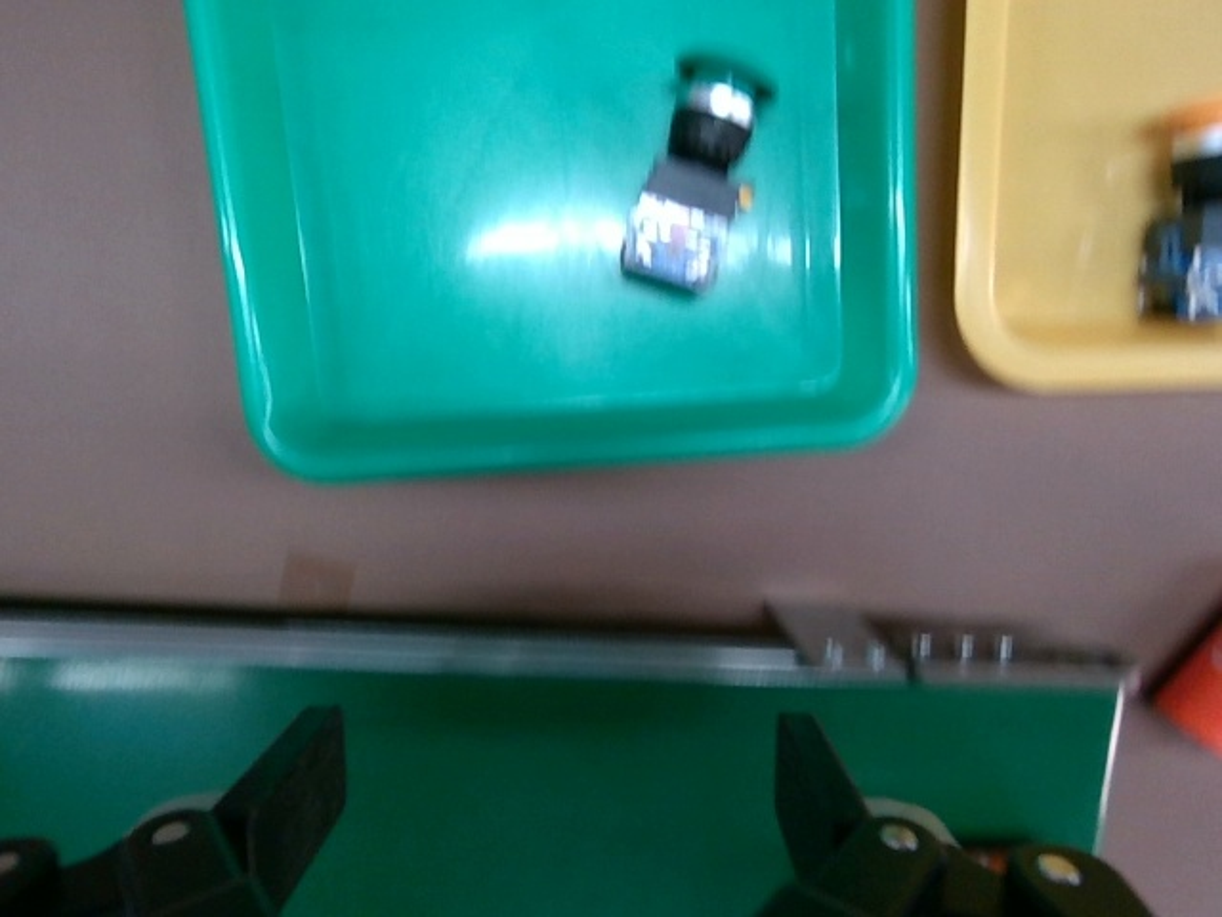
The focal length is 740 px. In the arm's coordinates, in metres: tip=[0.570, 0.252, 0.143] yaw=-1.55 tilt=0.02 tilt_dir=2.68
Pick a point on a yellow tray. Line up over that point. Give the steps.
Yellow tray: pixel (1072, 81)
Going straight down, the gripper lands at: (589, 558)
Gap right in the picture ≈ 0.187 m
Gap up in the picture ≈ 0.186 m
Picture right, in the arm's axes = (cos(yaw), sin(yaw)) = (cos(-1.55), sin(-1.55)) = (0.021, -1.000)
Picture up, in the arm's axes = (-sin(yaw), cos(yaw)) = (1.000, 0.021)
Move = gap right × picture right + gap up × picture up = 0.187 × (0.021, -1.000) + 0.186 × (1.000, 0.021) = (0.190, -0.183) m
Target = tip + move = (0.570, 0.252) + (0.190, -0.183) = (0.760, 0.069) m
Length of the move = √(0.190² + (-0.183)²) = 0.264 m
Already lined up (within 0.02 m)? 0.264 ≥ 0.02, so no
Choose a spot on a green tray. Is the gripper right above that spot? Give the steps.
Green tray: pixel (430, 167)
Going straight down, the gripper lands at: (589, 558)
Gap right in the picture ≈ -0.059 m
Gap up in the picture ≈ 0.156 m
Picture right, in the arm's axes = (cos(yaw), sin(yaw)) = (cos(-1.55), sin(-1.55)) = (0.021, -1.000)
Picture up, in the arm's axes = (-sin(yaw), cos(yaw)) = (1.000, 0.021)
Move = gap right × picture right + gap up × picture up = -0.059 × (0.021, -1.000) + 0.156 × (1.000, 0.021) = (0.155, 0.062) m
Target = tip + move = (0.570, 0.252) + (0.155, 0.062) = (0.725, 0.314) m
Length of the move = √(0.155² + 0.062²) = 0.167 m
Lined up (within 0.02 m)? 0.167 ≥ 0.02, so no
